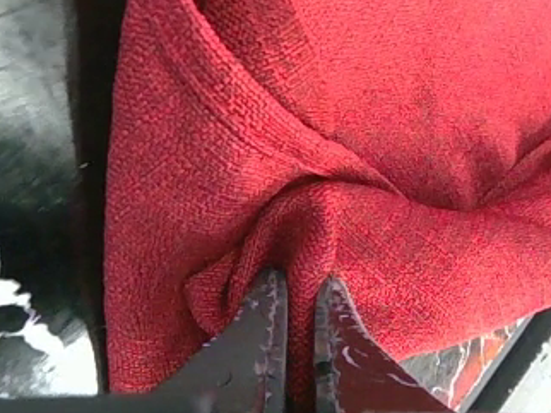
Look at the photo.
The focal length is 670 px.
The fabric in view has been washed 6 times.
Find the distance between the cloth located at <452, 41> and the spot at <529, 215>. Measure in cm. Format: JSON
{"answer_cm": 5.7}
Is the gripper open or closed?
Nearly closed, with fabric between the fingers
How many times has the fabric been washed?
6 times
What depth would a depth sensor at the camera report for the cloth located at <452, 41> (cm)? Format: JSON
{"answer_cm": 18.4}
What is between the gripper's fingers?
A fold of the red cloth is between the gripper's fingers.
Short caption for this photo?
Gripper pinching a red cloth
